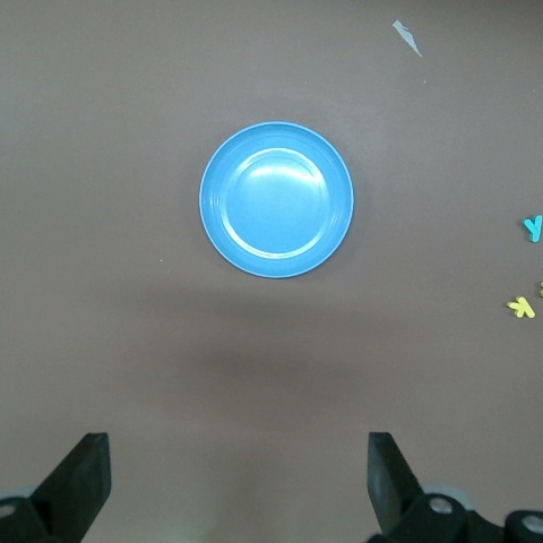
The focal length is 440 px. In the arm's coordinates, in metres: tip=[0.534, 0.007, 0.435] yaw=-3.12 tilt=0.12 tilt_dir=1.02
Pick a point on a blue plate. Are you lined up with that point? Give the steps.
Blue plate: pixel (275, 200)
Where the gripper would land: (281, 262)
Error right in the image ≈ -0.006 m
Error up in the image ≈ 0.080 m
Image right, in the arm's axes = (cos(yaw), sin(yaw)) = (cos(-3.12), sin(-3.12)) = (-1.000, -0.022)
Image up, in the arm's axes = (-sin(yaw), cos(yaw)) = (0.022, -1.000)
Move = error right × image right + error up × image up = -0.006 × (-1.000, -0.022) + 0.080 × (0.022, -1.000) = (0.008, -0.080) m
New position = tip + move = (0.534, 0.007) + (0.008, -0.080) = (0.542, -0.073) m
Distance to move = √(0.008² + (-0.080)²) = 0.080 m
Lined up (within 0.02 m)? 0.080 ≥ 0.02, so no
